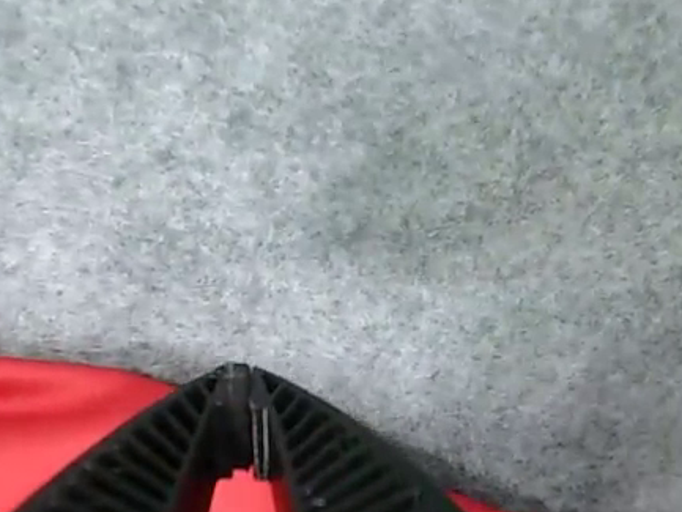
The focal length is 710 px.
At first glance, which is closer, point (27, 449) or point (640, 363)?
point (27, 449)

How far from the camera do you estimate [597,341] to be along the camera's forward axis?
0.17 meters

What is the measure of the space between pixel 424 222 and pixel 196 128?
53 mm

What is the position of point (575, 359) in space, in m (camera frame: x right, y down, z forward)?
(0.053, 0.023, 0.169)

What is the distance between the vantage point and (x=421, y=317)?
16.3cm

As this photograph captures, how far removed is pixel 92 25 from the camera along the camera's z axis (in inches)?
5.54

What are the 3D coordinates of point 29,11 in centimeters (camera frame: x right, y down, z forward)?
(-6.3, -4.9, 13.9)

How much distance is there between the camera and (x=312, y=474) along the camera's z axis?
0.331 ft

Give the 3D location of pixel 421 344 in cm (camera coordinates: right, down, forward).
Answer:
(1.8, 2.0, 16.4)

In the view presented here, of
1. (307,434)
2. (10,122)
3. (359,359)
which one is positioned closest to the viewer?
(307,434)

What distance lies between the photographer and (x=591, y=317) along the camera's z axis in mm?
166

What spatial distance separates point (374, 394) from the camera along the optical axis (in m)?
0.17

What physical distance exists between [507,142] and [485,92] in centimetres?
1.2

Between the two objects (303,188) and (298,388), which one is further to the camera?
(303,188)

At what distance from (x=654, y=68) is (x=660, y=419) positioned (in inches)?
3.13

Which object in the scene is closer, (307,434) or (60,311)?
(307,434)

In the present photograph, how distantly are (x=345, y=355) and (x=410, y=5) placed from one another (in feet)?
0.25

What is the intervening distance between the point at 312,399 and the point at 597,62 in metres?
0.09

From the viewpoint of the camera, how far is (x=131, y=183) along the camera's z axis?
5.88 inches

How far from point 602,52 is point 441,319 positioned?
0.06 meters

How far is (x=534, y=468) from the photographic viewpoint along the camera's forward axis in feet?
0.57

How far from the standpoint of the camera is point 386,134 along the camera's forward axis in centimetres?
15.2

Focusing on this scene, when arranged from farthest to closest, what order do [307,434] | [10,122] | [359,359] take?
1. [359,359]
2. [10,122]
3. [307,434]
